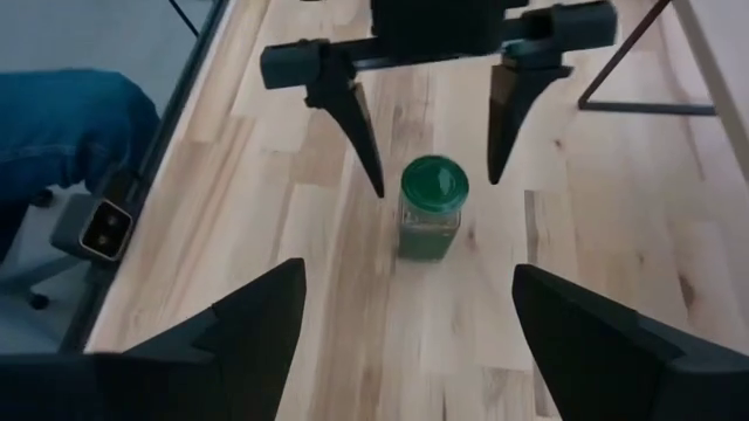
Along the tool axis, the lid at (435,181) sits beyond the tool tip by 143 millimeters.
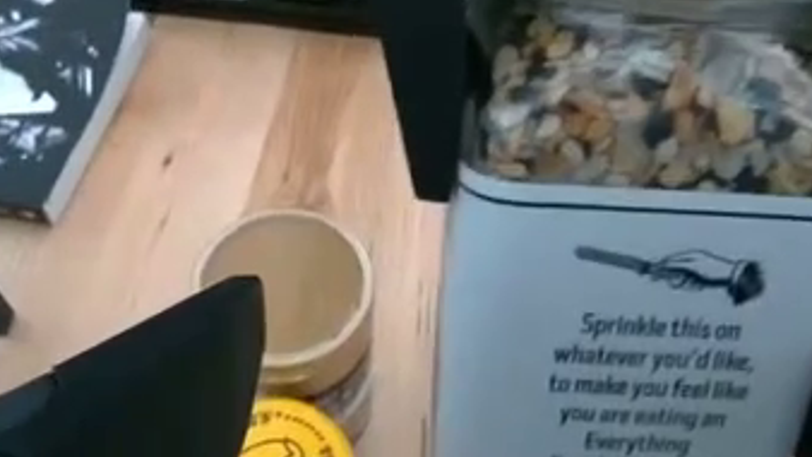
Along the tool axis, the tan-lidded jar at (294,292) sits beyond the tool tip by 125 millimeters.
